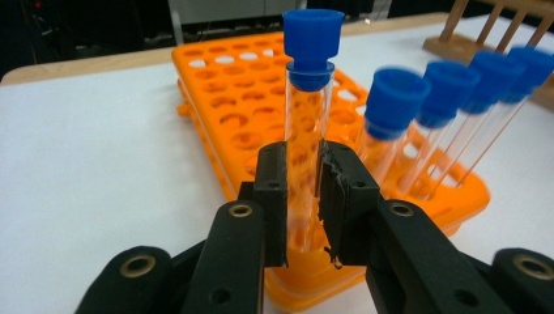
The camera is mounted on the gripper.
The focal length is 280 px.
range to the orange rack @ (248, 111) = 189 mm
range to the point at (128, 38) = 1460 mm
range to the point at (165, 98) = 286 mm
range to the point at (54, 168) = 211 mm
range to the point at (456, 17) = 374 mm
range to the point at (396, 172) = 123 mm
